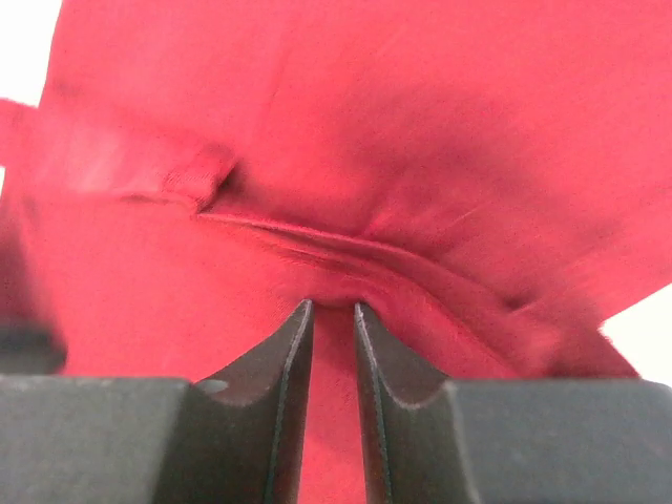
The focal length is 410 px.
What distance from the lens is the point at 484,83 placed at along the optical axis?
13.5 cm

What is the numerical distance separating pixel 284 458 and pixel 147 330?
13.7 cm

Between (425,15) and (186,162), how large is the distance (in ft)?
0.35

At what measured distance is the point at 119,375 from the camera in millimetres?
207

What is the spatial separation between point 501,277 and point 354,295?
5.3 cm

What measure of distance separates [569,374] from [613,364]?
0.051 ft

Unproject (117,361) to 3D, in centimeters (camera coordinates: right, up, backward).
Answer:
(-11.0, -5.3, -20.5)

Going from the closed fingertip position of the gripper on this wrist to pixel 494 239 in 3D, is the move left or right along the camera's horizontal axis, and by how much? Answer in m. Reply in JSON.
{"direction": "right", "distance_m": 0.056}

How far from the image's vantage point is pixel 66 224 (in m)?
0.20

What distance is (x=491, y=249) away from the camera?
14.4 centimetres

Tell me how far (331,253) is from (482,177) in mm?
60

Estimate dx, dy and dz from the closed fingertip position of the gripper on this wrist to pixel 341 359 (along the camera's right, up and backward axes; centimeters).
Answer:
(0.3, -2.1, -1.2)

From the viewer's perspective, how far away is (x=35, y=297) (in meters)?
0.21

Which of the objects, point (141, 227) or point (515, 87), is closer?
point (515, 87)

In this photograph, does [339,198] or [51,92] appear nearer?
[339,198]

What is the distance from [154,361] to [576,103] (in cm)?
20.4

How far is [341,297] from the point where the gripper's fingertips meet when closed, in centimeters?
0.9

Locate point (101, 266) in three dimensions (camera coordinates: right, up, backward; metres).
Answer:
(-0.113, -0.005, -0.197)

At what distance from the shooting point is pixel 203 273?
0.18 m

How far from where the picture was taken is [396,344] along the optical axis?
0.10 metres

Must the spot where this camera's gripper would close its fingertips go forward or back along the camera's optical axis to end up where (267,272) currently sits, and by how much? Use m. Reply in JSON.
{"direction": "forward", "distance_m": 0.020}

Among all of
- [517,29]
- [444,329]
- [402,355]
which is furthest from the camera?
[444,329]

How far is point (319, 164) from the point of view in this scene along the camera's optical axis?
0.15m

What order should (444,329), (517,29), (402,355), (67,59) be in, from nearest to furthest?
(402,355) < (517,29) < (444,329) < (67,59)

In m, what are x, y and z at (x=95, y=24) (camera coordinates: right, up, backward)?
(-0.100, 0.096, -0.169)

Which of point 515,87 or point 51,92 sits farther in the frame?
point 51,92

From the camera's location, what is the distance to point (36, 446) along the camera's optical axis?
1.23 inches
